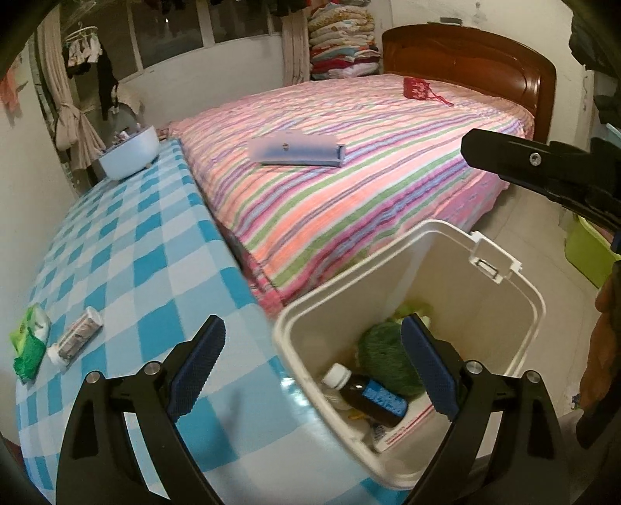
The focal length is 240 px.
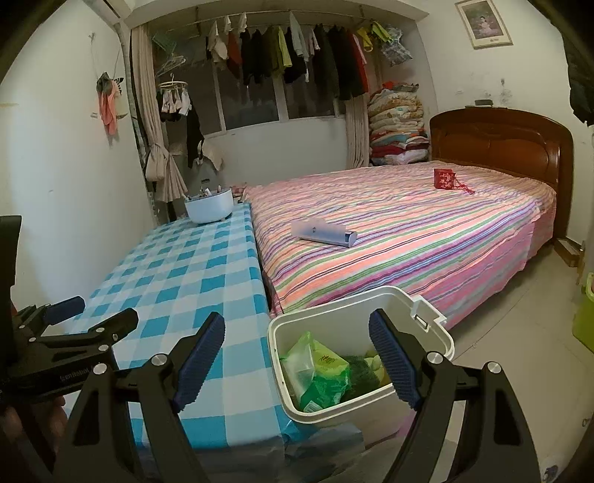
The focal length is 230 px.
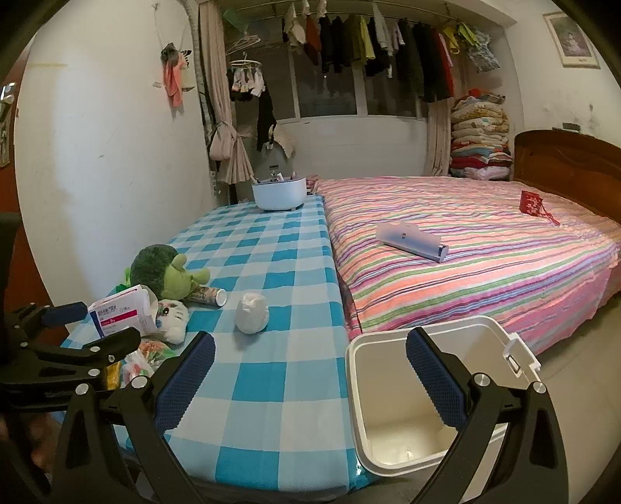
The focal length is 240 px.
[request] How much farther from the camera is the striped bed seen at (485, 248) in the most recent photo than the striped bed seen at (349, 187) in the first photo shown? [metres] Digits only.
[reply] 0.13
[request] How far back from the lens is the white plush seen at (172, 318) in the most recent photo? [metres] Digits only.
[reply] 0.28
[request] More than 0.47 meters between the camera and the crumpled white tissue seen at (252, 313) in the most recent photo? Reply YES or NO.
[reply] NO
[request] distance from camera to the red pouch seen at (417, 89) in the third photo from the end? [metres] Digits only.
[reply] 0.73
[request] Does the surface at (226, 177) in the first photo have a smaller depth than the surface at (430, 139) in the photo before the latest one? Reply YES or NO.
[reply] YES
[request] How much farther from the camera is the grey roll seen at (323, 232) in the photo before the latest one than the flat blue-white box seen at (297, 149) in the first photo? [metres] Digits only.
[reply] 0.18
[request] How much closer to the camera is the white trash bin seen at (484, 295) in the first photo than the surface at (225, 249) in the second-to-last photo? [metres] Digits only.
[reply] 0.42
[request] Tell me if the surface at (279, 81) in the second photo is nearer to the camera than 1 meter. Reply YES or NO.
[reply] NO
